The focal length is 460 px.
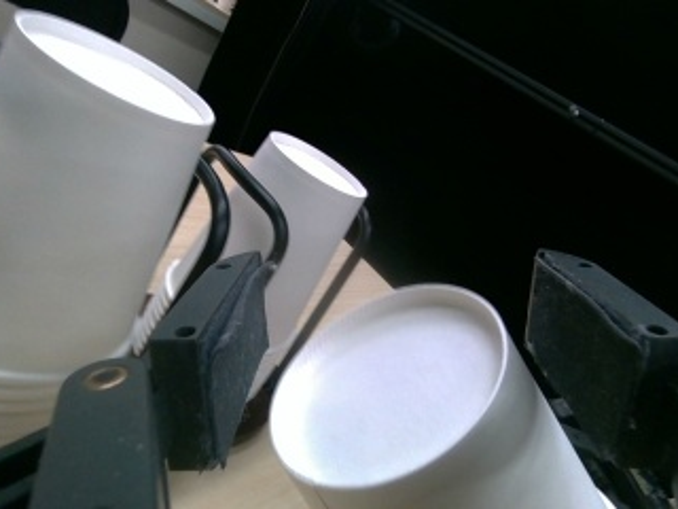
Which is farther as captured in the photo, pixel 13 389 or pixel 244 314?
pixel 13 389

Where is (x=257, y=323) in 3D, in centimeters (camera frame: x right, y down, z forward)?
(-1.6, 1.4, 9.1)

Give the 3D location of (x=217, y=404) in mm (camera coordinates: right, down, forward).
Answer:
(-19, 23, 72)

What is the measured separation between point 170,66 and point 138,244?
1726mm

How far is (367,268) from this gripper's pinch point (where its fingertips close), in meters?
0.477

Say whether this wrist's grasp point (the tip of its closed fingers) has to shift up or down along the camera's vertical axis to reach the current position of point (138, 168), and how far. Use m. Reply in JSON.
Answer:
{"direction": "up", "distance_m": 0.031}

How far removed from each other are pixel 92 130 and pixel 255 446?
7.61 inches

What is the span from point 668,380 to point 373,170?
4.409 feet

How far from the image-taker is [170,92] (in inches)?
5.91

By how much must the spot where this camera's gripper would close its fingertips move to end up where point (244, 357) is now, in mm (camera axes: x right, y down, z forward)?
(-30, 11, -30)

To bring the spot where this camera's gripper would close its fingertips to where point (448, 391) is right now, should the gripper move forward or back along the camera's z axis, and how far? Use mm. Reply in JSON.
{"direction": "back", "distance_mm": 39}

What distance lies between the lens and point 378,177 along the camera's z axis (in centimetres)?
137.3

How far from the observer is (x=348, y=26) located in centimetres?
144.3

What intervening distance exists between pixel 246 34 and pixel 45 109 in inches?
56.79

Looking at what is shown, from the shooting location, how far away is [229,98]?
4.871 ft

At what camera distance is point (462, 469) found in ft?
0.220

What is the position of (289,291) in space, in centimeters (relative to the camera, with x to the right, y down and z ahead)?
(-2.4, 1.8, 22.1)

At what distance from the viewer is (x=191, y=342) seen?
6.8 centimetres

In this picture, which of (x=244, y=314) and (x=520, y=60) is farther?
(x=520, y=60)

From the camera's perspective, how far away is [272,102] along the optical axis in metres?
1.554

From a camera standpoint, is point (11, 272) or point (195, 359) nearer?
point (195, 359)

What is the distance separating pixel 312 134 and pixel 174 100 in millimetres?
1417

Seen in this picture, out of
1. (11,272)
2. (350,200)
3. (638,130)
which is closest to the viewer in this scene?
(11,272)

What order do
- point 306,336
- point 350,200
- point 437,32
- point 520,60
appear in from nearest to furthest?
point 350,200 → point 306,336 → point 520,60 → point 437,32

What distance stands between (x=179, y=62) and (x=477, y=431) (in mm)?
1834

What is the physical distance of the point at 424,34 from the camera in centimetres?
129.4

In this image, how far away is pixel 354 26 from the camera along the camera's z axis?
1430mm
